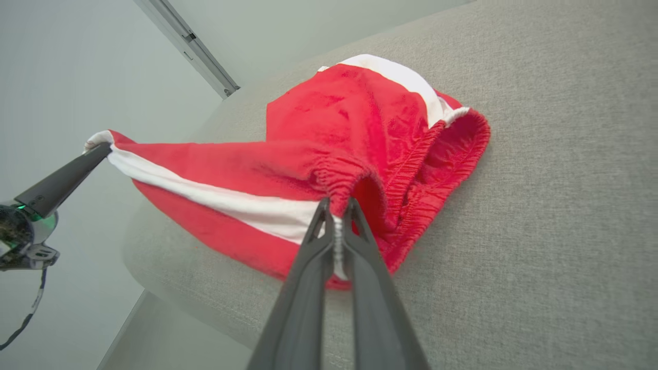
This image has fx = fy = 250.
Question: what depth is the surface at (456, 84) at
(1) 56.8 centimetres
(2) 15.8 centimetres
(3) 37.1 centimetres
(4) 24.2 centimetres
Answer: 4

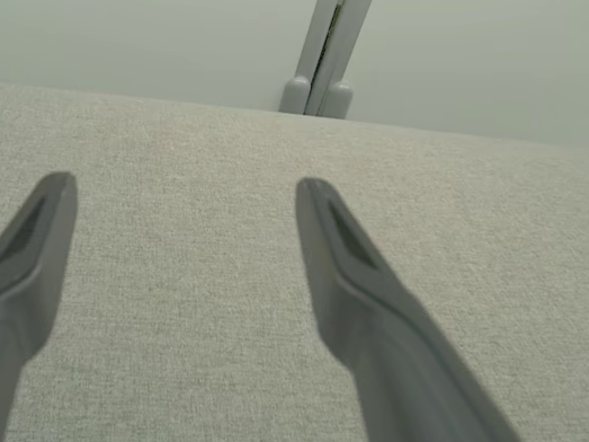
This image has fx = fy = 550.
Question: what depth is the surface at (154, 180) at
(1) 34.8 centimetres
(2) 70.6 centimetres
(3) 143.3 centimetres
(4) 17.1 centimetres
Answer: 1

